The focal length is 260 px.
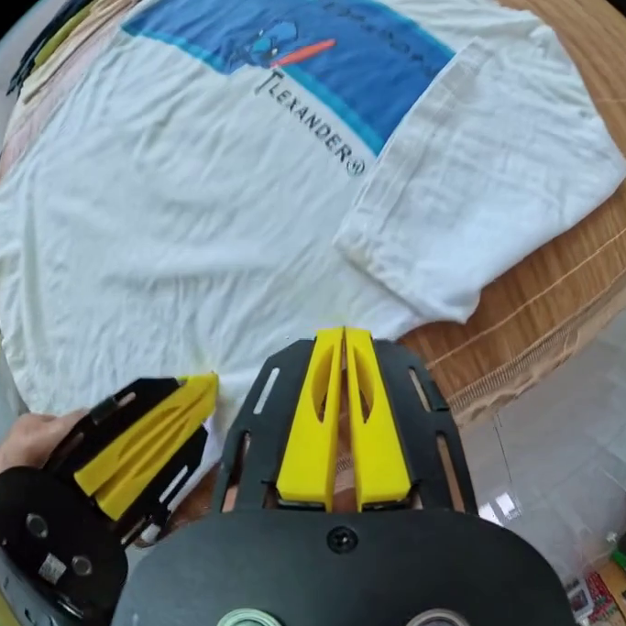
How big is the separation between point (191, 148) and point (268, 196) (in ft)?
0.318

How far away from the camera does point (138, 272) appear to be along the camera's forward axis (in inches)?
8.41

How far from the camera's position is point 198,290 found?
0.205 m

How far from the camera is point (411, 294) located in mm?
172

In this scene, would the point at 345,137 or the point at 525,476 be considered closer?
the point at 345,137

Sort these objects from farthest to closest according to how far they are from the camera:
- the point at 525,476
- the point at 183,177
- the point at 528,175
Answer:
the point at 525,476
the point at 183,177
the point at 528,175

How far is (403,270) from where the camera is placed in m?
0.174

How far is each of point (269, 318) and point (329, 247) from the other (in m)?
0.070

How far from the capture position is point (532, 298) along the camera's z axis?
0.547 ft

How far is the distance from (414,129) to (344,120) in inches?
2.21

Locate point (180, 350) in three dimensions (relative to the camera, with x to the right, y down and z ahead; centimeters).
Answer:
(-11.9, 3.0, 21.2)

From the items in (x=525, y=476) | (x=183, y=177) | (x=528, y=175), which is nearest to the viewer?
(x=528, y=175)

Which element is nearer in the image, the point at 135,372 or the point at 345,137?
the point at 345,137

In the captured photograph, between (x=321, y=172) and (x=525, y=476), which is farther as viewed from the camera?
(x=525, y=476)

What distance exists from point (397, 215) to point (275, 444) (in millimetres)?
169

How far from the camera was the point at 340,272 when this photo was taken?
186 millimetres

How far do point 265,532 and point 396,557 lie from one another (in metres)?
0.028

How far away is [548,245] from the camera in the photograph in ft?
0.520

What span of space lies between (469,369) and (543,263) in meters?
0.117

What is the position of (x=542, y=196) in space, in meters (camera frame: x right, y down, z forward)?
(0.181, -0.105, 0.145)

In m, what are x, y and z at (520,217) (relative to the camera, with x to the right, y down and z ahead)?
(0.155, -0.080, 0.149)

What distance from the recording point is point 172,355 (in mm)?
214

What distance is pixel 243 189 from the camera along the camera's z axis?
7.61 inches
